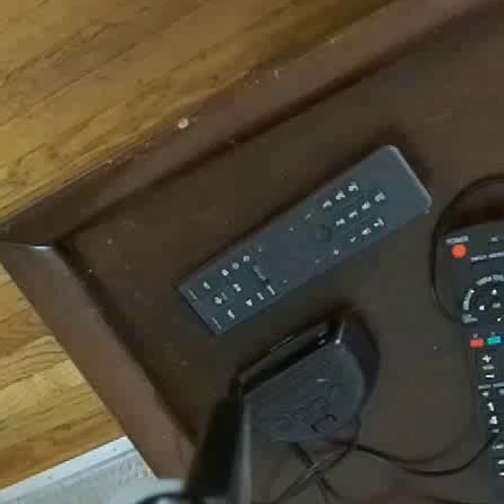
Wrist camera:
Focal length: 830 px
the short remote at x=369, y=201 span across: 4 cm.
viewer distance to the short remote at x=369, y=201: 49 cm.
